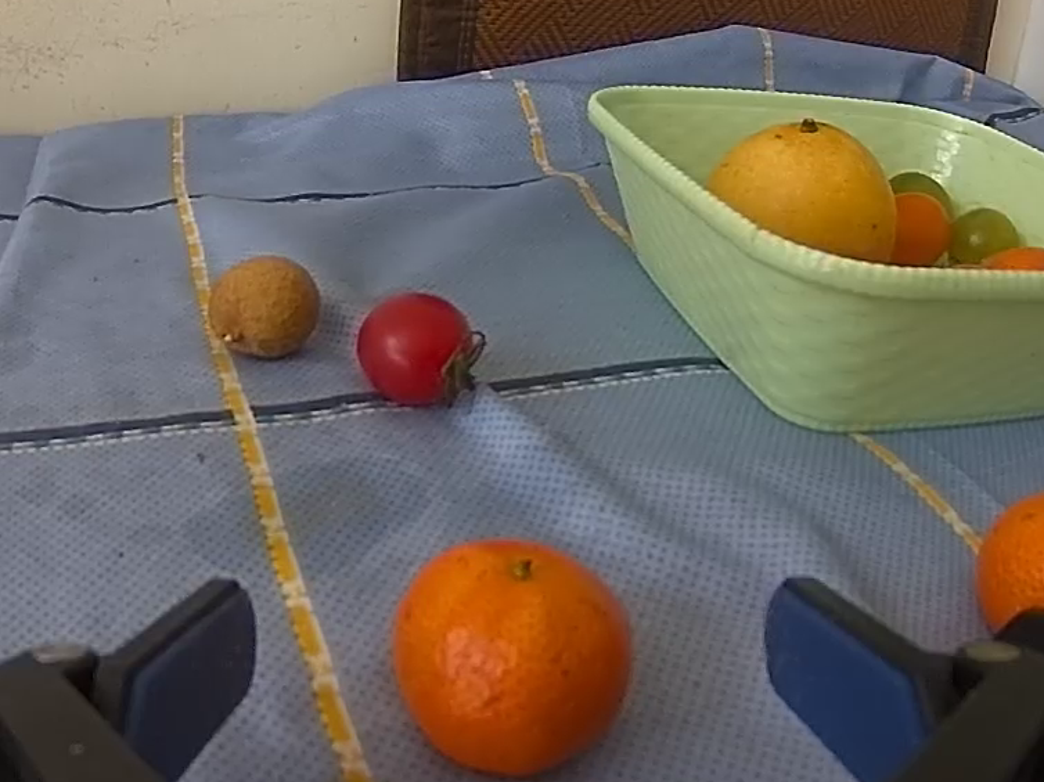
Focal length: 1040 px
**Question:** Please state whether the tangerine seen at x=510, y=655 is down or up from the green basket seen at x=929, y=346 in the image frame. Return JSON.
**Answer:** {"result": "down"}

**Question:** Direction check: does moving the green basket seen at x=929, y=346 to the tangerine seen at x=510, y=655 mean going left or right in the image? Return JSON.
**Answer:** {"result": "left"}

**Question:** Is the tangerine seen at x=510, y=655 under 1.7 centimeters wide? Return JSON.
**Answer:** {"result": false}

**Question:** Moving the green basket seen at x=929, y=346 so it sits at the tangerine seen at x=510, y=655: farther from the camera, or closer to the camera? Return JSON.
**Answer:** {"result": "closer"}

